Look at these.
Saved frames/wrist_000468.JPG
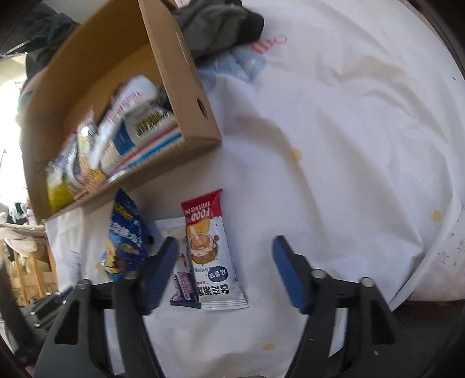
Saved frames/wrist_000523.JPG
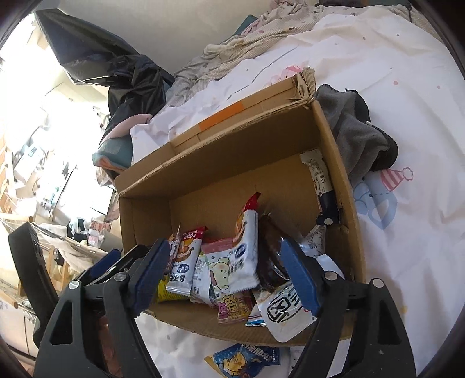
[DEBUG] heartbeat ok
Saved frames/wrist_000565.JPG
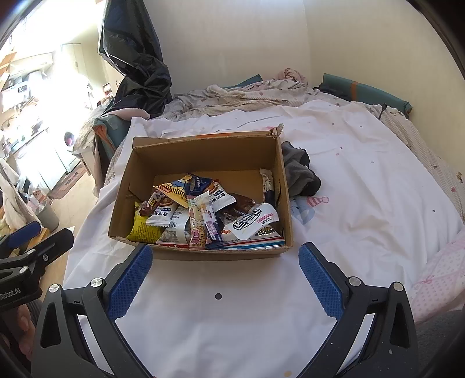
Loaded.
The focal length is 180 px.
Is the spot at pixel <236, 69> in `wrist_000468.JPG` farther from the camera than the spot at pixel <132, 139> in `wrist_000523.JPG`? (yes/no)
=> No
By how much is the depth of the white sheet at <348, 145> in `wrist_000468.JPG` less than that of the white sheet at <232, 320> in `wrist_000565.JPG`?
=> 9.1 centimeters
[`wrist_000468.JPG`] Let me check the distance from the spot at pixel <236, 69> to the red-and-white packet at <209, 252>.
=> About 20.4 centimeters
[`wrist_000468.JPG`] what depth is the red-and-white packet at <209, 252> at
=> About 14.2 centimeters
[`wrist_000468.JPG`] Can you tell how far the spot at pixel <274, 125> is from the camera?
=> About 13.9 centimeters
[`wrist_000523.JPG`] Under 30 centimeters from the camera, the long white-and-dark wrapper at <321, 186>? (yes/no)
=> Yes
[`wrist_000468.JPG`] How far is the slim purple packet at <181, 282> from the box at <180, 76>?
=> About 16.9 centimeters
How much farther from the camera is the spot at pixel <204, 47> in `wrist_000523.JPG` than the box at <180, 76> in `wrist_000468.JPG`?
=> 103.1 centimeters
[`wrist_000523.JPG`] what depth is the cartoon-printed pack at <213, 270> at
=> About 17.7 centimeters
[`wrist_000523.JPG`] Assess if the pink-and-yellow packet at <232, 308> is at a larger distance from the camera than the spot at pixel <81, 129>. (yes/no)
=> No
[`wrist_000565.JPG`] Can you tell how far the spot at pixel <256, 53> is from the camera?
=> About 132.4 centimeters
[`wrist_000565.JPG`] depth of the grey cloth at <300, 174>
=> About 35.5 centimeters
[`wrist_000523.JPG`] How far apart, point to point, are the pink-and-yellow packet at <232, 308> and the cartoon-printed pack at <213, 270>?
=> About 4.6 centimeters
